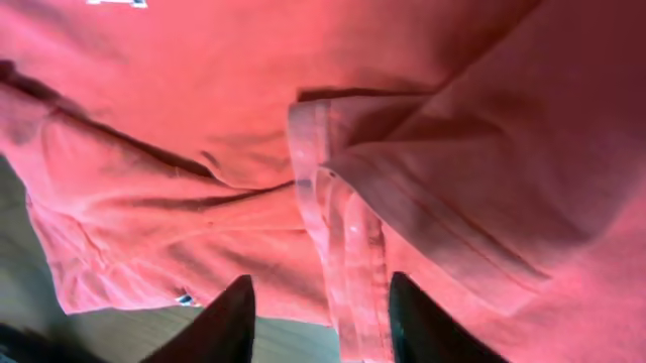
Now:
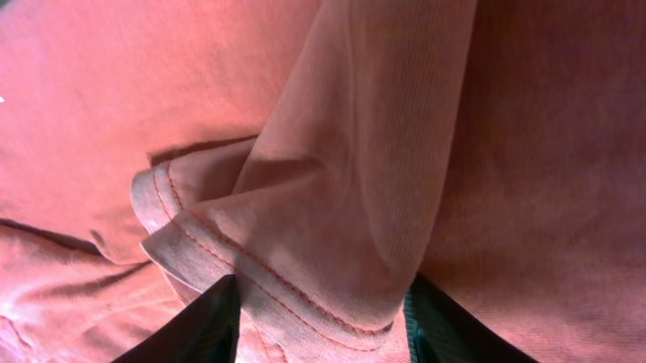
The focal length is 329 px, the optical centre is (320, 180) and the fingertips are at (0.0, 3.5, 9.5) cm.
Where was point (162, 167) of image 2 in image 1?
[321, 104]
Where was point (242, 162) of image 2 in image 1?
[407, 114]
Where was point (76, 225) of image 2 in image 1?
[184, 144]
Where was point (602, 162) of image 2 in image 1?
out of view
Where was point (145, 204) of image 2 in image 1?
[299, 134]
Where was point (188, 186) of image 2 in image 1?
[342, 125]
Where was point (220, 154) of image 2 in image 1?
[384, 103]
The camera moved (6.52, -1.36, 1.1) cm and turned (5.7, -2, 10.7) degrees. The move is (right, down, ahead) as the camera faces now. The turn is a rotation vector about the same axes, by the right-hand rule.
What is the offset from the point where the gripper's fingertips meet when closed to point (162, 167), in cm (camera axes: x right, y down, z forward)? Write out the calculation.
Same point in image 1: (321, 104)
Lens distortion: small
Corrected for the turn = (321, 104) rotated by (-5.7, 2, -10.7) degrees = (321, 138)
Parallax in x = 321 - 162 = 159 px
Pixels from centre = 321 - 320 = 1 px
Depth = (focal length * move right - pixels from centre * move ahead) / parallax = (329 * 6.52 - 1 * 1.1) / 159 = (2145.08 - 1.1) / 159 = 2143.98 / 159 = 13.5 cm
Right of the camera = (x - centre x) * depth / focal length = (162 - 320) * 13.5 / 329 = -6.5 cm
Down from the camera = (y - centre y) * depth / focal length = (167 - 180) * 13.5 / 329 = -0.5 cm
From the fingertips = (right, down, depth) - fingertips = (-6.5, -0.5, 13.5) - (0.0, 3.5, 9.5) = (-6.5, -4.0, 4.0) cm
Would the fingertips close on that exact spot? no
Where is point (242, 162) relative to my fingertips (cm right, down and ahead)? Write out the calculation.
Same point in image 1: (407, 114)
Lens distortion: small
Corrected for the turn = (407, 114) rotated by (-5.7, 2, -10.7) degrees = (407, 131)
Parallax in x = 407 - 242 = 165 px
Pixels from centre = 407 - 320 = 87 px
Depth = (focal length * move right - pixels from centre * move ahead) / parallax = (329 * 6.52 - 87 * 1.1) / 165 = (2145.08 - 95.7) / 165 = 2049.38 / 165 = 12.4 cm
Right of the camera = (x - centre x) * depth / focal length = (242 - 320) * 12.4 / 329 = -2.9 cm
Down from the camera = (y - centre y) * depth / focal length = (162 - 180) * 12.4 / 329 = -0.7 cm
From the fingertips = (right, down, depth) - fingertips = (-2.9, -0.7, 12.4) - (0.0, 3.5, 9.5) = (-2.9, -4.2, 2.9) cm
Would the fingertips close on that exact spot? no
